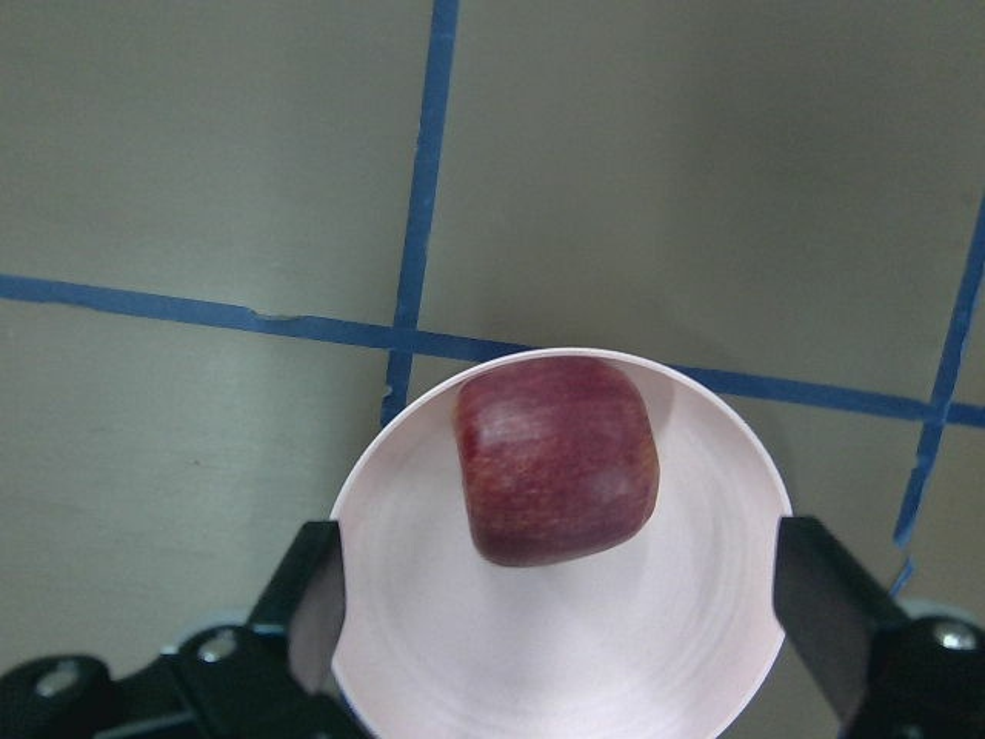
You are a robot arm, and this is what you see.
Q: What is the plate at pixel (x=648, y=638)'s position relative to the fingertips, in the tool frame in cm?
A: Right: 5.0 cm, down: 11.6 cm, forward: 14.6 cm.
Q: what's the side-to-side gap from the fingers to the apple at pixel (x=559, y=461)
I need it in cm.
A: Right: 0.4 cm.
Q: How much more forward travel do the fingers need to be level with the apple at pixel (x=559, y=461) in cm?
A: 6.9 cm.
